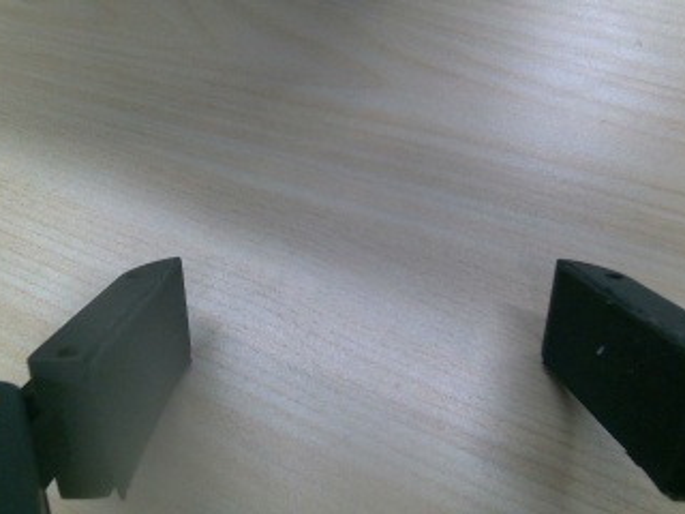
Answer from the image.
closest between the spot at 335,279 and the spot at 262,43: the spot at 335,279
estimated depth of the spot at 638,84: 14.9 cm
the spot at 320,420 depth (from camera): 9.8 cm
